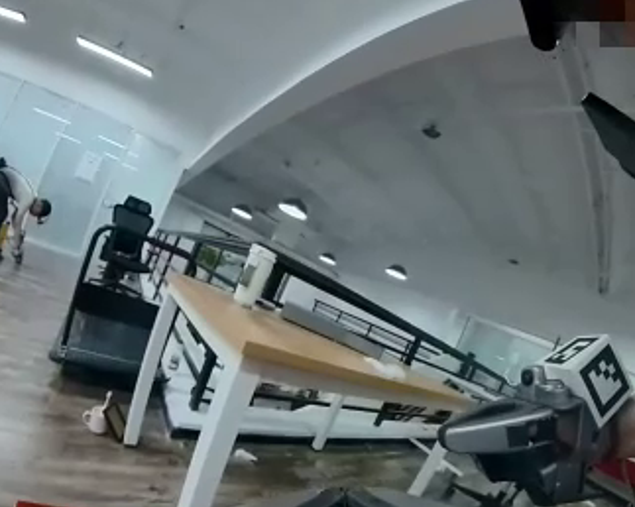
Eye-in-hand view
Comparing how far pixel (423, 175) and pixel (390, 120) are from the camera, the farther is pixel (423, 175).
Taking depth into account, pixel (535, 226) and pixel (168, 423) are 4.91 meters apart.
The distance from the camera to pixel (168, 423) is 1.18 meters.
